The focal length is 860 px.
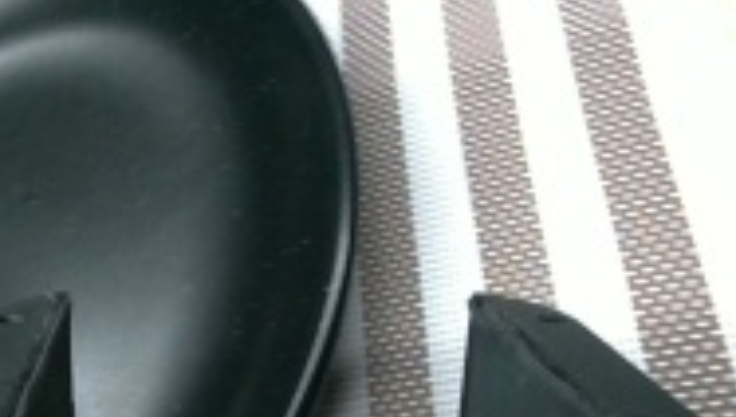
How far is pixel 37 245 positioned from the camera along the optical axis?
19.0cm

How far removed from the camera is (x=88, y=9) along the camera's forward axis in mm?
217

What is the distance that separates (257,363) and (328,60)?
57 mm

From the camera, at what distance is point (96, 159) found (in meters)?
0.197

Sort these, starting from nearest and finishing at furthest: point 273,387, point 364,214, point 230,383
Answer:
point 273,387, point 230,383, point 364,214

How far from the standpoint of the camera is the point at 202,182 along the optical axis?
181 mm

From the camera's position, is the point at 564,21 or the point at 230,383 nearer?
the point at 230,383

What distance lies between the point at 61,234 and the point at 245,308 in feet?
0.190

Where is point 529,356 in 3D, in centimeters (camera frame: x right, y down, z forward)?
(1.6, 1.5, 8.9)

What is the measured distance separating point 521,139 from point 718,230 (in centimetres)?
3.9

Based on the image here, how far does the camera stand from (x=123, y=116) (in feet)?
0.658

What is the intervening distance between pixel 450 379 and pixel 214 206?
6.0cm

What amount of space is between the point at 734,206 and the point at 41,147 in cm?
15.0

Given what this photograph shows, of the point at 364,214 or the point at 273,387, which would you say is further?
the point at 364,214

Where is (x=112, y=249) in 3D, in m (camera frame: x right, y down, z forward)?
(-0.056, 0.009, 0.182)

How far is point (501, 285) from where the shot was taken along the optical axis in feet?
0.519

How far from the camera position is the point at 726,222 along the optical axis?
15.3 centimetres

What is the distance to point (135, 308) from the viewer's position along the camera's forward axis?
0.173 m

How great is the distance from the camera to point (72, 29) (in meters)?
0.219

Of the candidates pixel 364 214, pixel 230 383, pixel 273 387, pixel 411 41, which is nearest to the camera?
pixel 273 387

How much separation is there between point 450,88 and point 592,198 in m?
0.040

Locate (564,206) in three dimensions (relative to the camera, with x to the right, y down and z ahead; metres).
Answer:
(0.034, 0.000, 0.163)
